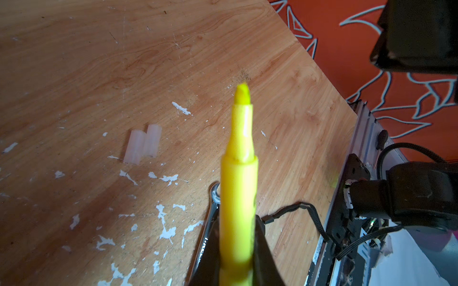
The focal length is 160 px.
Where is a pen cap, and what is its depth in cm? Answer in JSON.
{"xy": [134, 152], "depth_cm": 17.7}
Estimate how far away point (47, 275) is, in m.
0.134
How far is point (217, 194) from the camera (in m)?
0.211
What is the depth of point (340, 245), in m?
0.280
